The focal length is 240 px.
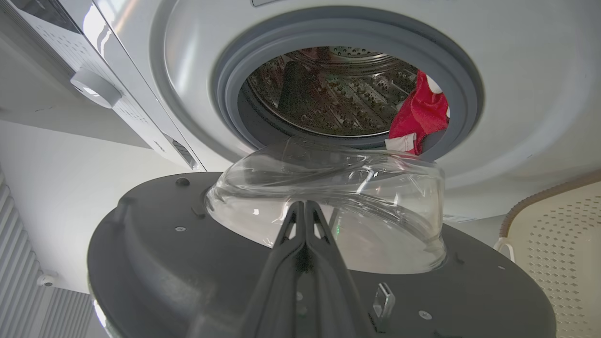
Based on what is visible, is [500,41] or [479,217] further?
[479,217]

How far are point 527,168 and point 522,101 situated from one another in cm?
14.1

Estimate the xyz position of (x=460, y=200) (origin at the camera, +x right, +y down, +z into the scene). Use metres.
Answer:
(0.320, 0.063, 0.466)

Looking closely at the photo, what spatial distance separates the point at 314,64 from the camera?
0.695m

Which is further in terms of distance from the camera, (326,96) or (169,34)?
(326,96)

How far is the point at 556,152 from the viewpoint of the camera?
0.279 meters

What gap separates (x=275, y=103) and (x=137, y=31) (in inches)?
11.74

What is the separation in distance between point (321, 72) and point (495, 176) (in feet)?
1.650

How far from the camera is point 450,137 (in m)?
0.314

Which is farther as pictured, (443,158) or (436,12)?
(443,158)

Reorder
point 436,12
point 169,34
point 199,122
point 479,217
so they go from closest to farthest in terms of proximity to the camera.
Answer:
point 436,12, point 169,34, point 199,122, point 479,217

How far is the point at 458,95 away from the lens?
0.247 m

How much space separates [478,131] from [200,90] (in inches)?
13.62

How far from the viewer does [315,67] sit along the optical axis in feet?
2.283

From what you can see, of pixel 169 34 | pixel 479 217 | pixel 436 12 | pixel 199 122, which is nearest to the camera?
pixel 436 12

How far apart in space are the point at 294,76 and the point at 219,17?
469mm

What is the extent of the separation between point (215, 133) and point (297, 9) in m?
0.247

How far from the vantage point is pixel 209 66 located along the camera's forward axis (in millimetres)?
256

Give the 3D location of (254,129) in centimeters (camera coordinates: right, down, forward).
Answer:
(-7.6, -6.5, 40.0)

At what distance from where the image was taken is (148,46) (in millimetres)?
232

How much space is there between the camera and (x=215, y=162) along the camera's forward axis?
46.4 centimetres

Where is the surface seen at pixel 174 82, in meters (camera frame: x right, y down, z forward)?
(-0.148, -0.102, 0.282)

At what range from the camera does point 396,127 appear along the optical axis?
1.308ft
